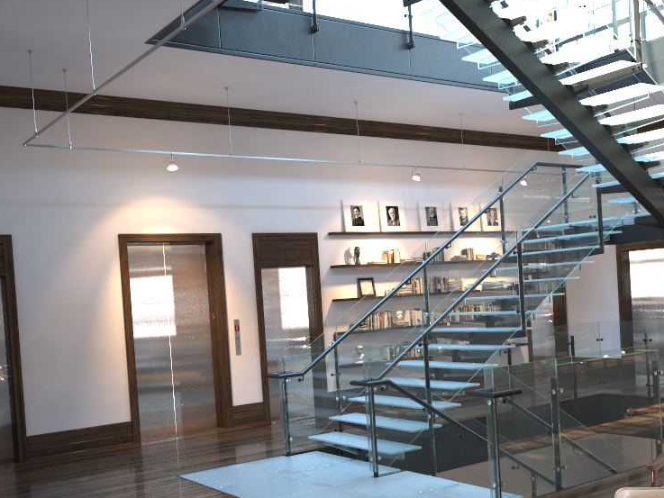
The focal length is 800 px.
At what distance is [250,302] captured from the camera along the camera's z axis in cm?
1126

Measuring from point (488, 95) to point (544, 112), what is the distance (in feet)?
9.29

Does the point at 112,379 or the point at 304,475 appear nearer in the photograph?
the point at 304,475

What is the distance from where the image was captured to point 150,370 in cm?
1060

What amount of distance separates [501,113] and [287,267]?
410 cm

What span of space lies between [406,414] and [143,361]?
434 centimetres

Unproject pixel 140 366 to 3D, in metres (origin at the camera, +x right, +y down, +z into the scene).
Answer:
(-2.55, 1.56, 10.53)

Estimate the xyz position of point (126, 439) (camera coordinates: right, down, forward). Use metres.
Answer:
(-2.63, 2.44, 10.02)

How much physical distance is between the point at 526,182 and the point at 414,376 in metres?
4.46

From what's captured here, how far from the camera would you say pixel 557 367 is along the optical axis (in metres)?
6.63

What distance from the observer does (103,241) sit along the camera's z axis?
33.2ft

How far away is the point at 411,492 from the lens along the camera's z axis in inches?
266

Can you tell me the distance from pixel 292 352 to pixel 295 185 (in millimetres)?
2463

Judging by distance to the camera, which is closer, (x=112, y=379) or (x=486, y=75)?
(x=112, y=379)

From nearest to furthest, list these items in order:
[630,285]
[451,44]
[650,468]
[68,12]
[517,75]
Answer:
[650,468] → [68,12] → [517,75] → [451,44] → [630,285]

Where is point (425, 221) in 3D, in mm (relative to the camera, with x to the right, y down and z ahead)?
(1538, -434, 13224)

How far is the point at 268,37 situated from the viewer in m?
9.10

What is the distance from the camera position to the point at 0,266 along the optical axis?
9372 mm

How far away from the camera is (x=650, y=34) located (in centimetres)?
786

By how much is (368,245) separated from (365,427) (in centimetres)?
433

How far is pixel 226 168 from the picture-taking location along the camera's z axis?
11234 millimetres

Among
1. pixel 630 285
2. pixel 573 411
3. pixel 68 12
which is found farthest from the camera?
pixel 630 285

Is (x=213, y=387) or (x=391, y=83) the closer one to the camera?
(x=391, y=83)
